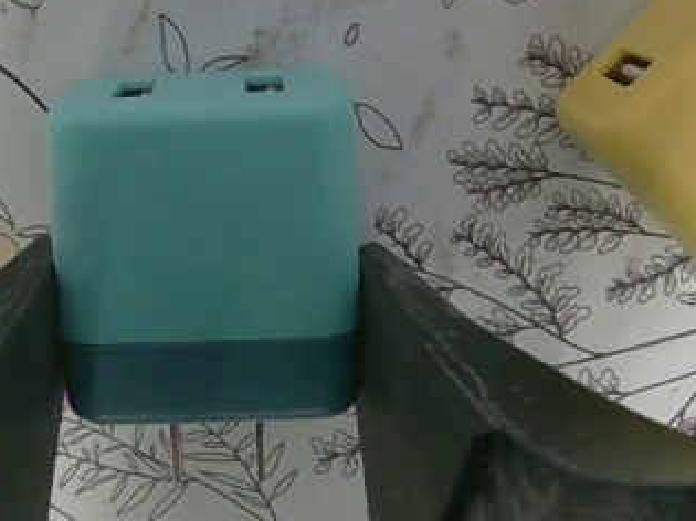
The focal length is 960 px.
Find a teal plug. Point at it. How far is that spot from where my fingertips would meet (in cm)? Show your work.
Where the fingertips would meet: at (209, 261), depth ≈ 14.9 cm
Teal plug: at (202, 160), depth ≈ 12.1 cm
Forward = object depth − fingertip depth = 12.1 − 14.9 = -2.8 cm
Right of the fingertips ≈ -0.1 cm
Down from the fingertips ≈ -1.6 cm
Total distance = √(forward² + right² + down²) = √((-2.8)² + (-0.1)² + (-1.6)²) = 3.2 cm
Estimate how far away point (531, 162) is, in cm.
14.7
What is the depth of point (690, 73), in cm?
11.9
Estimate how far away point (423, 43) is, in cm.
14.3
